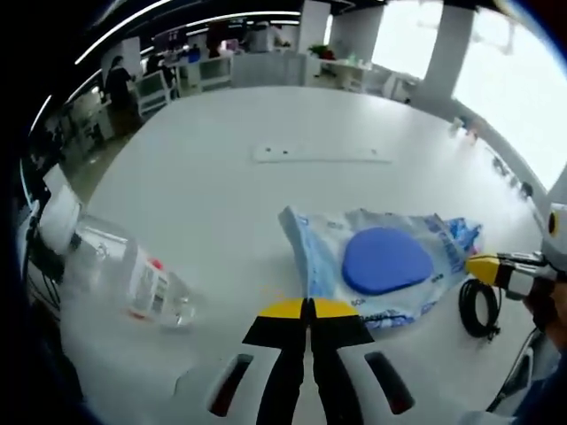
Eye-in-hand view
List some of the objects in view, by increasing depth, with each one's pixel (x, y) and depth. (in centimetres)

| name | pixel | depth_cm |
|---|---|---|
| blue wet wipes pack | [318, 243] | 15.1 |
| white plastic strip | [267, 153] | 34.1 |

